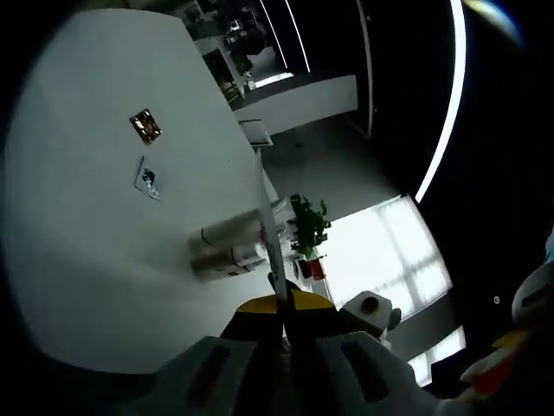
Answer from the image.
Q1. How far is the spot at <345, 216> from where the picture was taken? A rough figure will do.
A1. Approx. 2.7 m

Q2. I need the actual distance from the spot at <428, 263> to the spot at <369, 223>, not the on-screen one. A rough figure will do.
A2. Approx. 1.2 m

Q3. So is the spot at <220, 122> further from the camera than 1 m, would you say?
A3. No

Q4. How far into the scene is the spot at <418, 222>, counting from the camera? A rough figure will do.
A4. Approx. 2.3 m

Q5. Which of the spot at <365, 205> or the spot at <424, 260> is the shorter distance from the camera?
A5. The spot at <424, 260>

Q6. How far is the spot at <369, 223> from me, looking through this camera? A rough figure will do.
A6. Approx. 2.6 m

